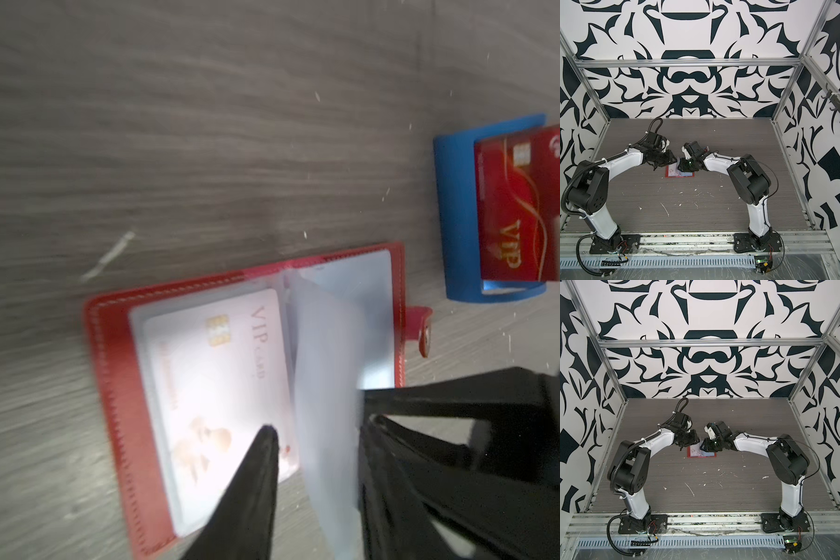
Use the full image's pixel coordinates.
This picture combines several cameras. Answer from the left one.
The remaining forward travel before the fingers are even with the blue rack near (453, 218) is 13.2 centimeters.
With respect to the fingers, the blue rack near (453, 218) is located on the right.
